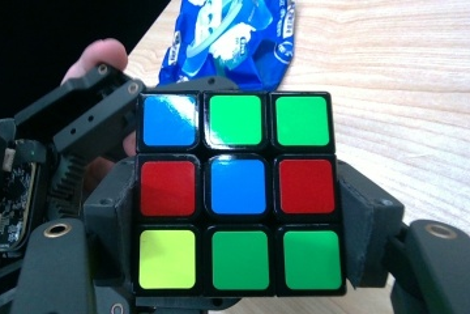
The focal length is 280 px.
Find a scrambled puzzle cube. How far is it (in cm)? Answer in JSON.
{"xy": [238, 217], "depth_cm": 7.9}
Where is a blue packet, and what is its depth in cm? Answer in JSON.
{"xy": [234, 34], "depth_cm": 25.6}
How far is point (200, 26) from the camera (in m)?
0.300
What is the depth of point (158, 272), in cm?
7.6
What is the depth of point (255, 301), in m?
0.168
